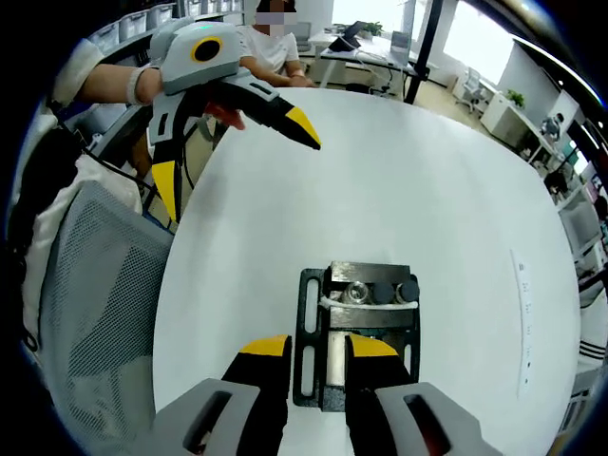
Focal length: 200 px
Subtracting the depth of the vise at pixel <312, 332> from that of point <484, 201> gives 10.3 cm.
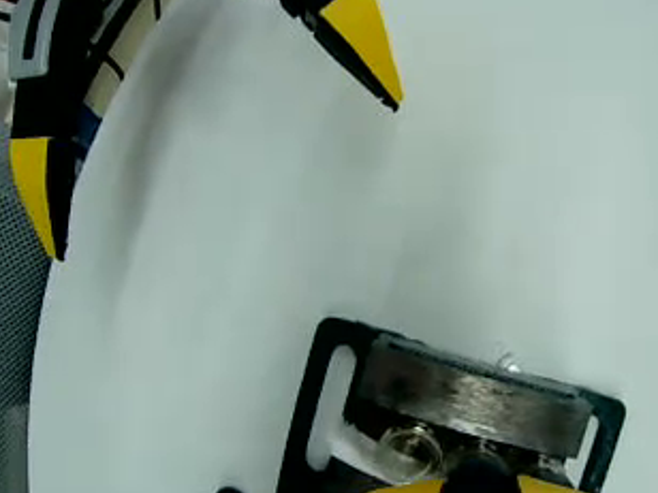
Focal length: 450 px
Subtracting the depth of the dark stopper at pixel <477, 481> from that of point <206, 97> gives 13.1 cm.
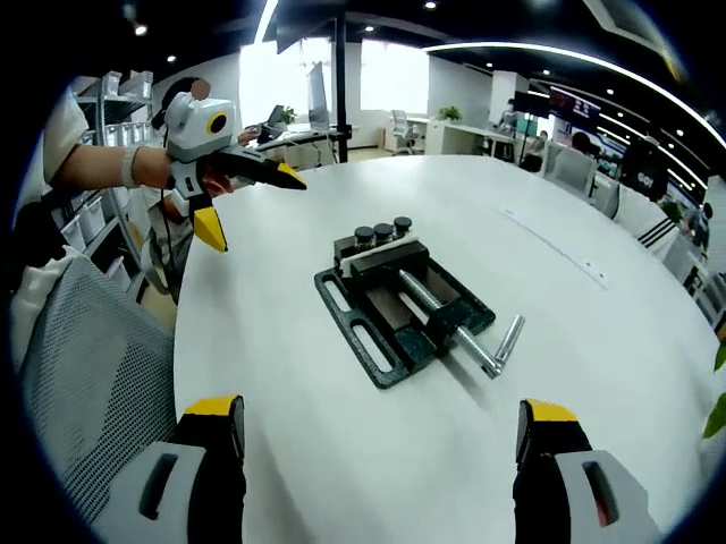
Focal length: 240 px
Subtracting the depth of the vise at pixel <408, 299> from that of point <441, 139> gives 313.2 cm.
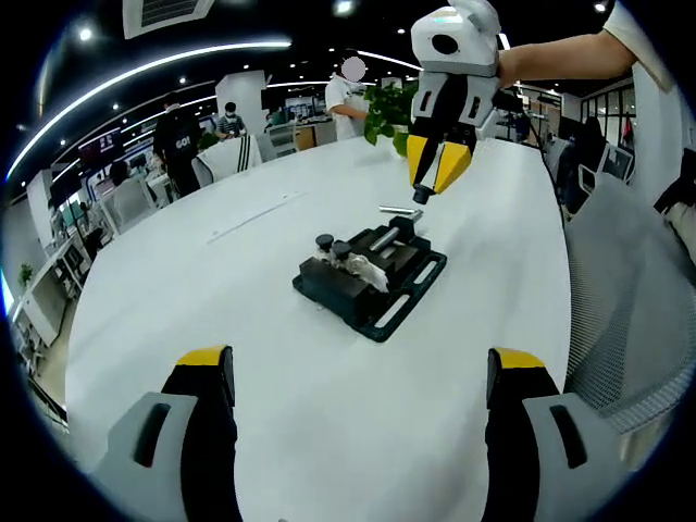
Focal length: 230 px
Subtracting the depth of the vise at pixel <374, 273> from that of point <345, 179> gives 40.3 cm.
